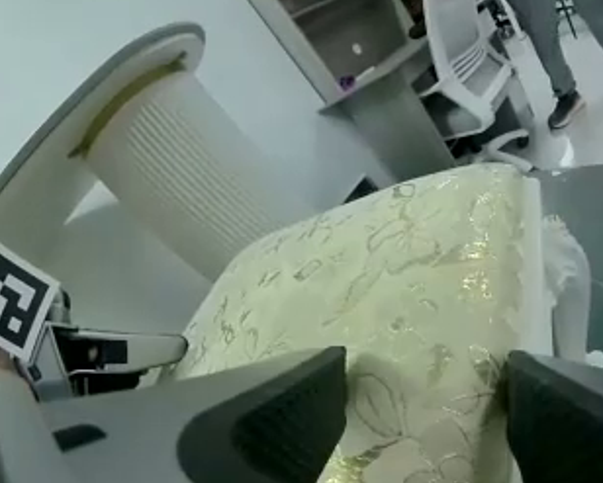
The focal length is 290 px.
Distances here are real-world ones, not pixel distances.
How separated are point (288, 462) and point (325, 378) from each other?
28 mm

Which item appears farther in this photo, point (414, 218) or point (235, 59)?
point (235, 59)

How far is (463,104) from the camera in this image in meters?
0.882

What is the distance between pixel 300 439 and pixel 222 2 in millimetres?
1474

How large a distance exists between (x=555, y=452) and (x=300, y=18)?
1.536 meters

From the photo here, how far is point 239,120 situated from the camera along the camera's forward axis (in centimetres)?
113.8

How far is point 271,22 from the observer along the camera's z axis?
1.153m

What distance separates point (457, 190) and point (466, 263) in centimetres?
3.5

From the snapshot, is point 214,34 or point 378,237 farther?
point 214,34

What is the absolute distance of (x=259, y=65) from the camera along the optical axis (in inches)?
45.46

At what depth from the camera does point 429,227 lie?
0.406 feet

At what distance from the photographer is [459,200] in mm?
120

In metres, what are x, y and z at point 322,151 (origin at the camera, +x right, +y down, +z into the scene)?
(0.074, -0.382, 1.258)

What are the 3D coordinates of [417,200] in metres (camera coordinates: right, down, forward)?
(0.051, -0.019, 0.126)

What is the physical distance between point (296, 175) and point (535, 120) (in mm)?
1402

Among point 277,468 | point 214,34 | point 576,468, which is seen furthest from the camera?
point 214,34

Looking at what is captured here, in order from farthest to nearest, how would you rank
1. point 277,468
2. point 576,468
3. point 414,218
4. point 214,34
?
point 214,34
point 414,218
point 277,468
point 576,468

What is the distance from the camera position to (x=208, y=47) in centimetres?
107.9

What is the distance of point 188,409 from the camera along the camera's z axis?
0.064 metres

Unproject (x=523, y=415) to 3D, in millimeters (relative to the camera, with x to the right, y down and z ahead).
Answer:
(57, 53, 62)

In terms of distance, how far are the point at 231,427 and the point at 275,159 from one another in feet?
3.896

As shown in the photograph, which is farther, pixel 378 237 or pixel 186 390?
pixel 378 237

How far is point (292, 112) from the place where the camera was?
1210mm
